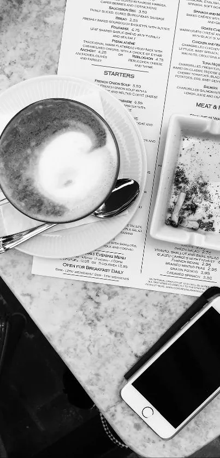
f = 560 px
How far is the spot at (43, 18) from where the picture was taken? A rough figure will do.
=> That's 0.50 m.
Is the spot at (93, 281) located more distant from the camera compared to the spot at (34, 203)?
=> Yep
How far off is the cigarette butt at (177, 208) from whoever took this picture? A rough figure will do.
=> It's 0.50 m away.
How much is the distance from the spot at (34, 203) to the cigarette butt at (177, 208)? A rough figure will do.
=> roughly 0.13 m
What's the distance from my viewpoint to the spot at (219, 152)? A rough figure will do.
=> The camera is 0.50 m from the spot at (219, 152).
If you measured straight from the spot at (219, 152) to the spot at (43, 18) with a ruler, what would you get? A rough figure will do.
=> Around 0.20 m.
